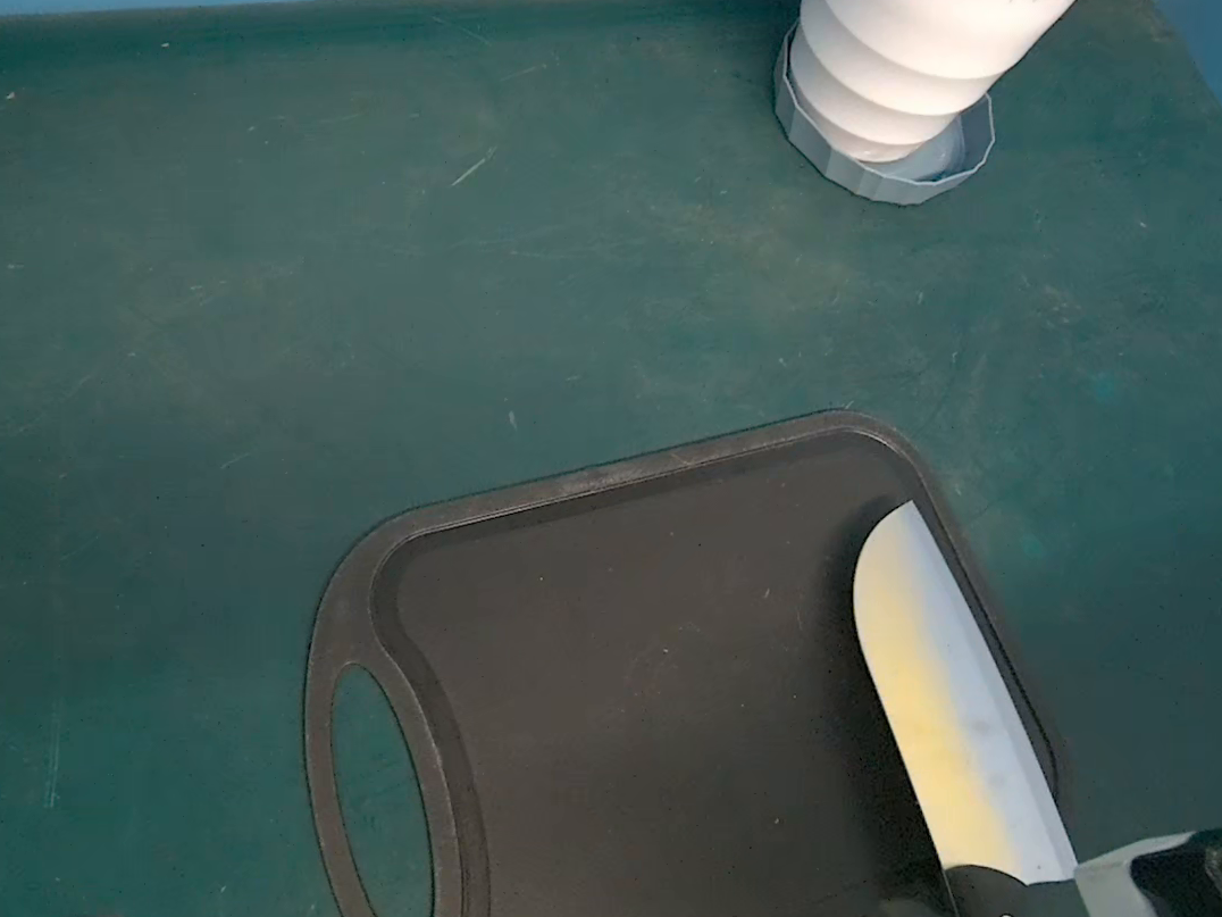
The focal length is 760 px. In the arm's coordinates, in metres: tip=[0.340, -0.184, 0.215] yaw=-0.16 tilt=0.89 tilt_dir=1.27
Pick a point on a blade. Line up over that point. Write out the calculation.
Blade: pixel (935, 672)
Spot straight below the gripper: (406, 856)
Error right in the picture ≈ 0.209 m
Error up in the picture ≈ 0.062 m
Picture right, in the arm's axes = (cos(yaw), sin(yaw)) = (cos(-0.16), sin(-0.16)) = (0.987, -0.159)
Picture up, in the arm's axes = (-sin(yaw), cos(yaw)) = (0.159, 0.987)
Move = error right · picture right + error up · picture up = 0.209 · (0.987, -0.159) + 0.062 · (0.159, 0.987) = (0.216, 0.028) m
Goal = tip + move = (0.340, -0.184) + (0.216, 0.028) = (0.556, -0.156) m
Length of the move = √(0.216² + 0.028²) = 0.218 m
Lined up before moving (within 0.02 m)? 0.218 ≥ 0.02, so no
